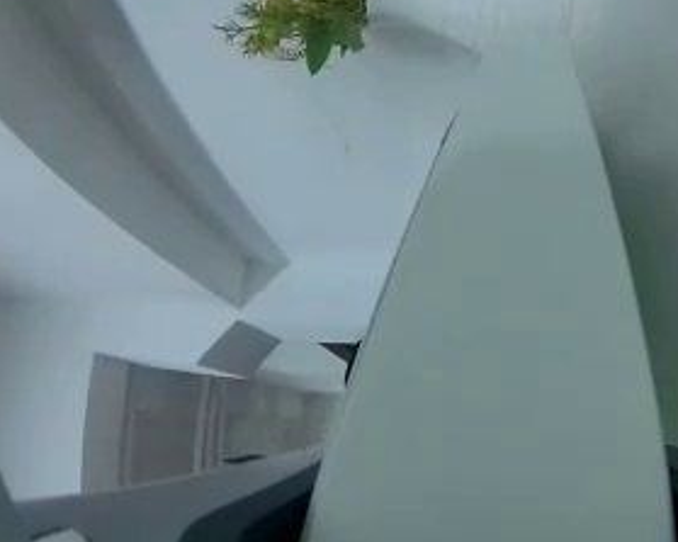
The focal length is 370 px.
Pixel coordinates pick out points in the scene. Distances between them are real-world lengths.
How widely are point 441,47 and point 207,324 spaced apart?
113.9 centimetres

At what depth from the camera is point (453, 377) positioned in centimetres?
8.5

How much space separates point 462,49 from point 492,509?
1.762ft

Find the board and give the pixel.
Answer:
(501, 334)

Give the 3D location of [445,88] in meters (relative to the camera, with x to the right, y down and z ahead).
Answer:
(0.146, -0.284, 0.516)

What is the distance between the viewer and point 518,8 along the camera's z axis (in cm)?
28.1

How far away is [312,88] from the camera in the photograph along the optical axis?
0.577 meters

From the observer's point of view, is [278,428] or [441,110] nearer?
[441,110]

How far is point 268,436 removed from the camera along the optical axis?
4.867 meters

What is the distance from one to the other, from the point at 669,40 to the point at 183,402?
4.132m

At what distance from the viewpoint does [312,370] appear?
3788mm

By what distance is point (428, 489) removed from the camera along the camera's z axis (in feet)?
0.228

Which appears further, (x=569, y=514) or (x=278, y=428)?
(x=278, y=428)

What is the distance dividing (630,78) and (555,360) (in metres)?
0.221

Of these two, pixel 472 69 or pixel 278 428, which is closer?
pixel 472 69

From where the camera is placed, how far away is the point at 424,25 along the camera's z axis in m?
0.333

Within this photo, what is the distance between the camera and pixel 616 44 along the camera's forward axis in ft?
0.609

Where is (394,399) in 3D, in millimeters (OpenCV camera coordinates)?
(12, 31, 86)
